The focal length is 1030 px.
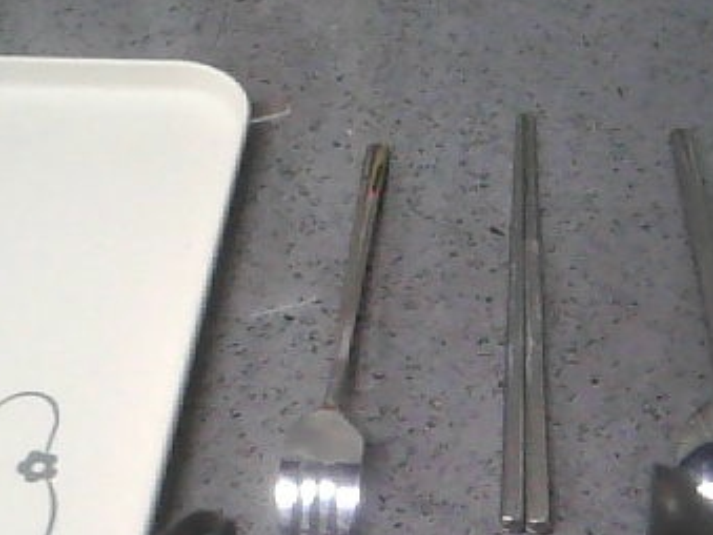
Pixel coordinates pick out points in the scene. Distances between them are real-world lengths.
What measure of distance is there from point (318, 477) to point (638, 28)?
26.4 centimetres

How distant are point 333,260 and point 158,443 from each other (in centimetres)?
9.8

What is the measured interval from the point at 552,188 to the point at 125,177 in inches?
6.43

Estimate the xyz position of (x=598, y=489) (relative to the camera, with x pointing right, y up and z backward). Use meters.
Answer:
(0.072, -0.066, -0.303)

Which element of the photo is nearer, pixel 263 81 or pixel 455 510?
pixel 455 510

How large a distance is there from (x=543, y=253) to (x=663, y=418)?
0.256ft

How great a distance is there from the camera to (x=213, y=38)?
1.539ft

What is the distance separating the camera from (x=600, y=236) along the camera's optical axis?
0.373 meters

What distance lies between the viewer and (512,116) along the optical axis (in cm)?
42.2

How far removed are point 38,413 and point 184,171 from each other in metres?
0.115

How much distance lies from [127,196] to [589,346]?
181 mm

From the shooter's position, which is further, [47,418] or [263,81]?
[263,81]

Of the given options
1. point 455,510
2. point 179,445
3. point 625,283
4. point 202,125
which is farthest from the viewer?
point 202,125

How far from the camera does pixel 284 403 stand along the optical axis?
33.2cm

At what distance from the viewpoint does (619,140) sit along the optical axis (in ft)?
1.338

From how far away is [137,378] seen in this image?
33.9 centimetres

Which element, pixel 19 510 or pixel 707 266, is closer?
pixel 19 510

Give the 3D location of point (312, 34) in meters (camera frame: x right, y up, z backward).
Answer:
(-0.019, 0.103, -0.468)

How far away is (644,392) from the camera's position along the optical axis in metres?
0.325

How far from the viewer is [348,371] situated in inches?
13.34

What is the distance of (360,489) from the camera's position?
0.308 meters

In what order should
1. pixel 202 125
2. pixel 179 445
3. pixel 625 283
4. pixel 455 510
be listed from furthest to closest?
pixel 202 125 > pixel 625 283 > pixel 179 445 > pixel 455 510

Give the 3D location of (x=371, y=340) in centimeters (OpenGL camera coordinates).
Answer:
(0.5, -2.4, -34.7)
